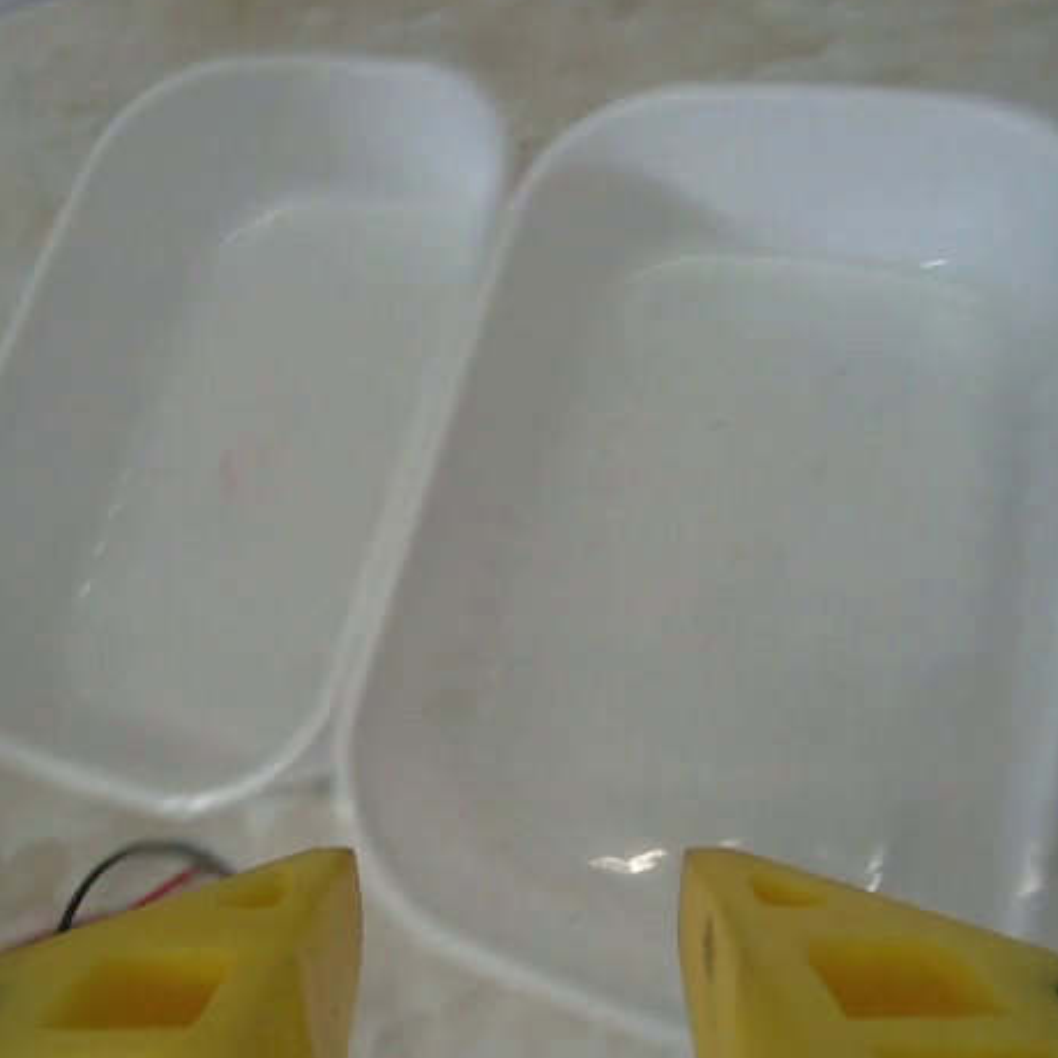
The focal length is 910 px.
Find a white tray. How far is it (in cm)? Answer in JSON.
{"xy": [752, 552], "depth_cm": 28.1}
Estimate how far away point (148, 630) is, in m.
0.33
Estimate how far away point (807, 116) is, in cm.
25.4
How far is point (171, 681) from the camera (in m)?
0.32
